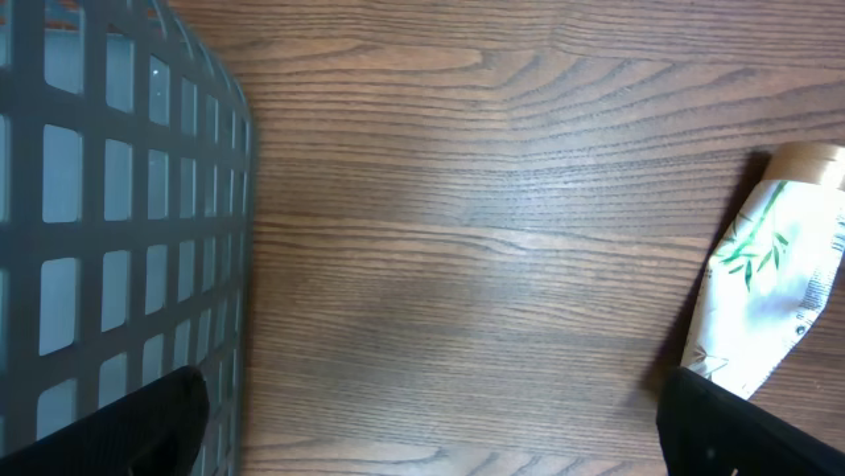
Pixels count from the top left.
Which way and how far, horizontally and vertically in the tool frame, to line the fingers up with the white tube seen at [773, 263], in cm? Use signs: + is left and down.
-22.0, 5.9
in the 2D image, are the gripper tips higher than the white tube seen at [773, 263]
no
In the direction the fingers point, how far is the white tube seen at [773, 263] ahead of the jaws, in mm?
163
